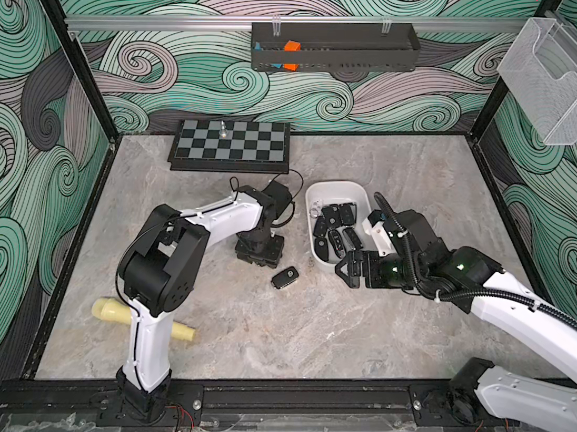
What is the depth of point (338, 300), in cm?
89.3
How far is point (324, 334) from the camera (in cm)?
84.0
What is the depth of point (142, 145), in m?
1.209
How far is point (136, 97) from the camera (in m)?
1.170
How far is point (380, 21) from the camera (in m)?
0.955
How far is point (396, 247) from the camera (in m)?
0.615
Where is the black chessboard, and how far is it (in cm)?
(198, 145), 116.8 cm
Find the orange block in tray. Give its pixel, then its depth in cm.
(290, 45), 88.0 cm
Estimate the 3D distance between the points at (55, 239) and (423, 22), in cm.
108.4
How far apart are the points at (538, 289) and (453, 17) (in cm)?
71.4
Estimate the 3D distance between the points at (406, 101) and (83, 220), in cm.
102.2
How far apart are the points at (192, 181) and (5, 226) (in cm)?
46.1
